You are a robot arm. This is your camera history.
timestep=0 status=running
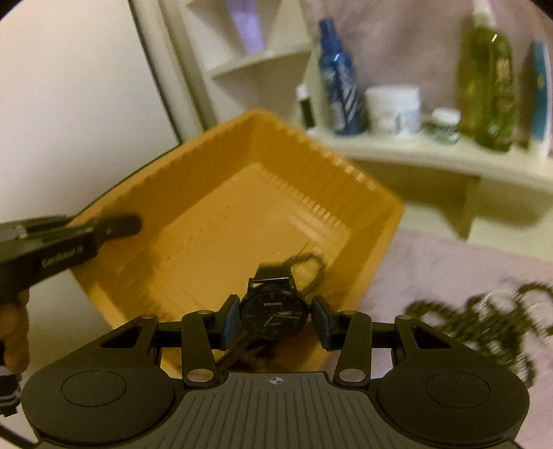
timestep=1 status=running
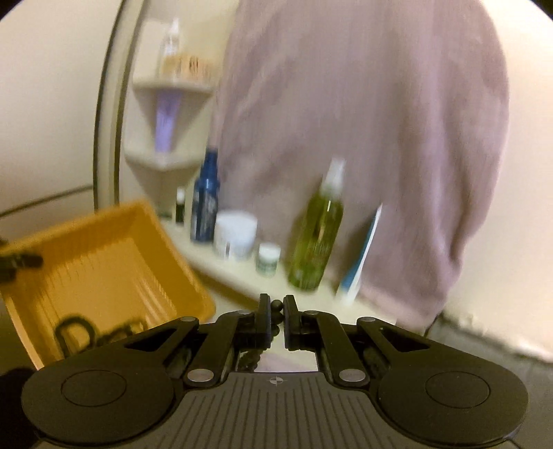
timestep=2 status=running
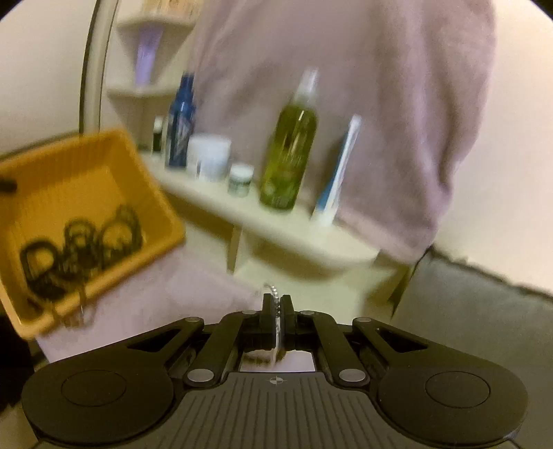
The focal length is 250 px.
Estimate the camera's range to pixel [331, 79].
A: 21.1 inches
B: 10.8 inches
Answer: B: 10.8 inches
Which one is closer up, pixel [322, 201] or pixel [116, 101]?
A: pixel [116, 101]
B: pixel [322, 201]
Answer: B: pixel [322, 201]
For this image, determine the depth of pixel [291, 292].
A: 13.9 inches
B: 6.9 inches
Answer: A: 13.9 inches
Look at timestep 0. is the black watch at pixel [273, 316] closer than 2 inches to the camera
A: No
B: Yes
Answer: A: No
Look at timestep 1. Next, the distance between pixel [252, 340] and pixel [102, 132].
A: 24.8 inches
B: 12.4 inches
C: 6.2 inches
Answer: A: 24.8 inches
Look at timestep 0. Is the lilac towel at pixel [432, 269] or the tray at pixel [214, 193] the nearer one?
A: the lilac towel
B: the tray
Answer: A: the lilac towel
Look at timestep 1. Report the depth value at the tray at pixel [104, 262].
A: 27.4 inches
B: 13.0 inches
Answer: B: 13.0 inches
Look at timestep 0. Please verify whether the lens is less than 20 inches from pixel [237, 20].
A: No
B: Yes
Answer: B: Yes
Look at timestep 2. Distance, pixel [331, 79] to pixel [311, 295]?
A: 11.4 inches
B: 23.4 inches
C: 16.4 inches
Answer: A: 11.4 inches
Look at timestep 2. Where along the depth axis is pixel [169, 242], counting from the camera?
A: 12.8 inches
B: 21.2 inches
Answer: A: 12.8 inches
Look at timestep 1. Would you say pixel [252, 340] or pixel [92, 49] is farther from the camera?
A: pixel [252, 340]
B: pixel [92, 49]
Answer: B: pixel [92, 49]
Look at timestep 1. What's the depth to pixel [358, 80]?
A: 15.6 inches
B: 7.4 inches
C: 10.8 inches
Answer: C: 10.8 inches
